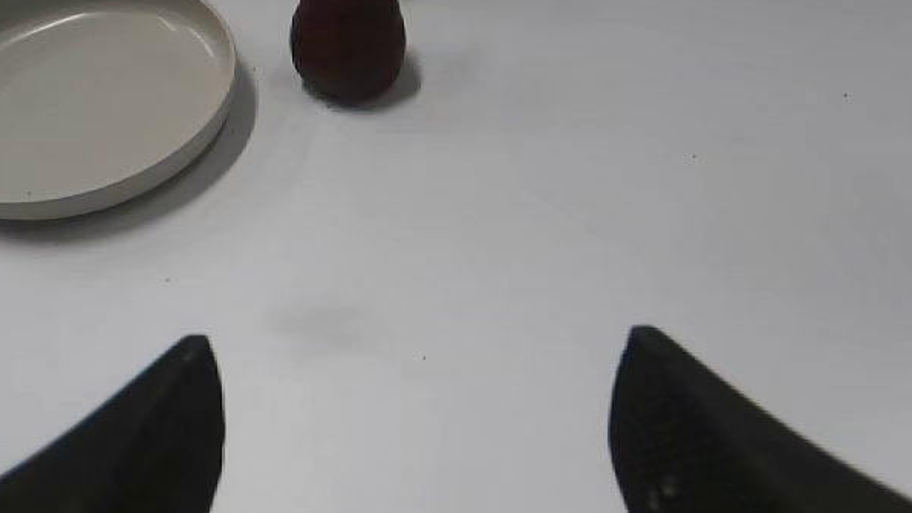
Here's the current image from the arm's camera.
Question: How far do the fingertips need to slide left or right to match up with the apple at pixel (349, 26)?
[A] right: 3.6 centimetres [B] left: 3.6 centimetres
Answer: B

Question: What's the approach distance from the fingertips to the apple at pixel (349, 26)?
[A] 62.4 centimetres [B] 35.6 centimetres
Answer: B

